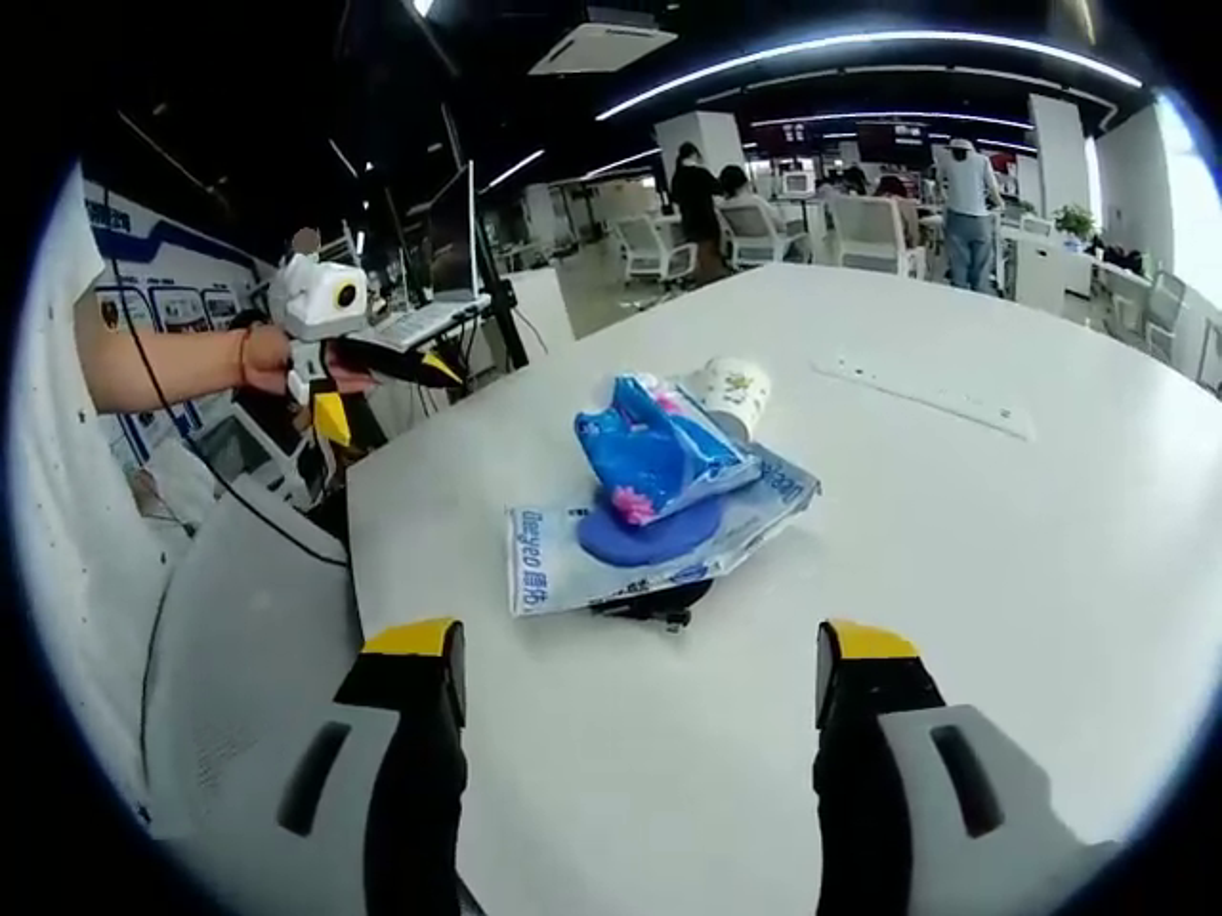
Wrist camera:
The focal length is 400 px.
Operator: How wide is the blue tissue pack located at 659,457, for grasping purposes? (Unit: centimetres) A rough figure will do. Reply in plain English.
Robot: From the image, the width of the blue tissue pack located at 659,457 is estimated at 10 cm.
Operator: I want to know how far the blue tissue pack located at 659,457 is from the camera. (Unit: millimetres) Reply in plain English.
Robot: The blue tissue pack located at 659,457 sits 289 mm from the camera.
